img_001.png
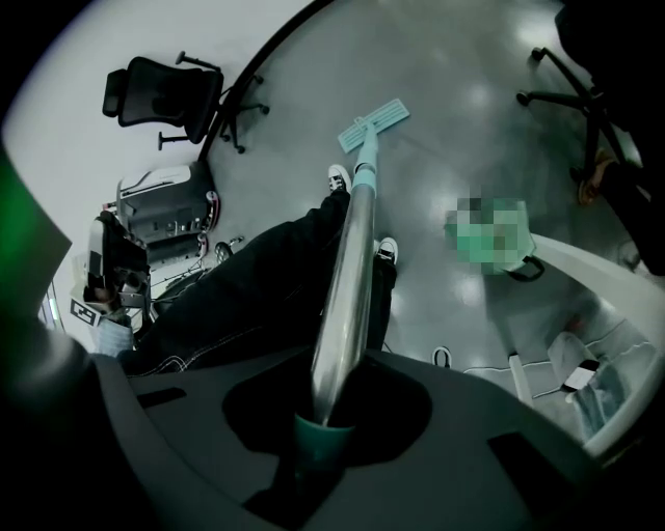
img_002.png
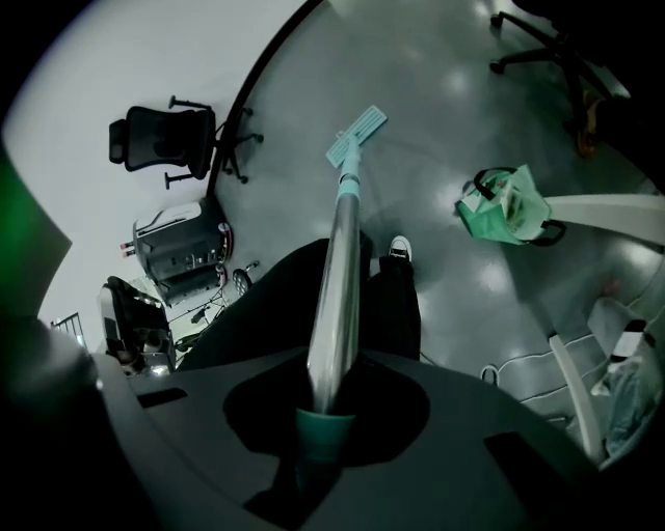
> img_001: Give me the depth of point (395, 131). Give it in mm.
567 millimetres.
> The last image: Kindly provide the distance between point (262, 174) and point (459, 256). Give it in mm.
1497 millimetres.
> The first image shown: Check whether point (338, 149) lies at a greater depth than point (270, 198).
No.
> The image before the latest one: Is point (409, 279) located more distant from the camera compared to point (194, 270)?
No.
